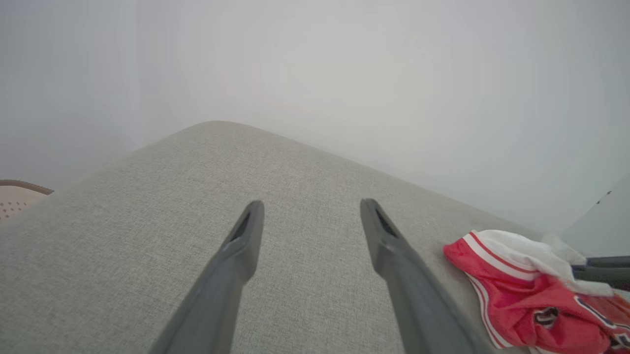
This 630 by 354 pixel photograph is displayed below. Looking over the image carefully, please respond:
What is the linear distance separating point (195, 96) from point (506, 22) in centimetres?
70.4

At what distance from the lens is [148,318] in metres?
0.19

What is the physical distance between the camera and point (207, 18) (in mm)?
523

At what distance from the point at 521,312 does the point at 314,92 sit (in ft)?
1.69

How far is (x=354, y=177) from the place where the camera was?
416 mm

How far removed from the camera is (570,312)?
7.44 inches

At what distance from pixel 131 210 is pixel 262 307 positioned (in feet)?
0.61

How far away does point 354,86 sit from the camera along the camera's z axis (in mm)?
551

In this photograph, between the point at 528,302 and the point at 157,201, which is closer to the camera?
the point at 528,302

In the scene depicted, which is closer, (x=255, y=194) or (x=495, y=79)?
(x=255, y=194)

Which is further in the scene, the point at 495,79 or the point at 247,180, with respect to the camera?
the point at 495,79

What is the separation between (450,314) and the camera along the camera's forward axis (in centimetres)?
5.5

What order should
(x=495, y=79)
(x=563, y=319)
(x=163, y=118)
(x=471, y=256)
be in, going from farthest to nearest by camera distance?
1. (x=163, y=118)
2. (x=495, y=79)
3. (x=471, y=256)
4. (x=563, y=319)

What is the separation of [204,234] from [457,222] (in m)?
0.35

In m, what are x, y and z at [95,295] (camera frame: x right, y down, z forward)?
(-0.183, 0.106, 0.193)

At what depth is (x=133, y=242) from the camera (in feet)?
0.78

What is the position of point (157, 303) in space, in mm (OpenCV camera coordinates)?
(-132, 113, 198)

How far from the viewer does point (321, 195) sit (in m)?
0.35

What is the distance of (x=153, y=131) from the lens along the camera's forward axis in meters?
0.68

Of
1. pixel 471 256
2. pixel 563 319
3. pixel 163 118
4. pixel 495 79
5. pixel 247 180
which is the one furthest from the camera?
pixel 163 118

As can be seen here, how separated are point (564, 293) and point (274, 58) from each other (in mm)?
589

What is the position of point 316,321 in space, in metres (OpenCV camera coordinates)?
(0.002, 0.135, 0.211)

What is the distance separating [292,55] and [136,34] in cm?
38.0
